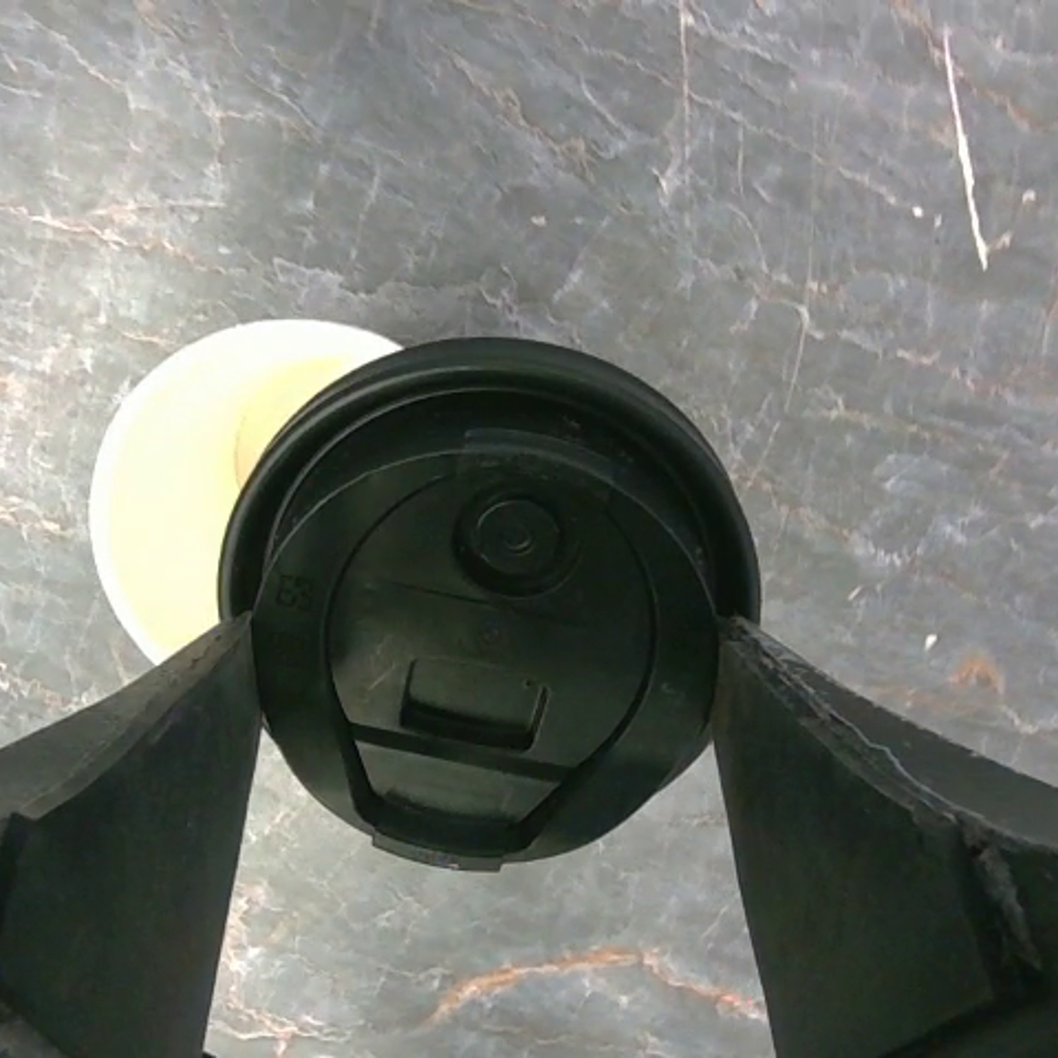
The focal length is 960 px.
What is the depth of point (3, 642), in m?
0.296
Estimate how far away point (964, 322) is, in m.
0.293
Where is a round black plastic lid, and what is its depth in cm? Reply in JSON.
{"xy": [486, 596], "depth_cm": 13.9}
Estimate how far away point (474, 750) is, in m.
0.150
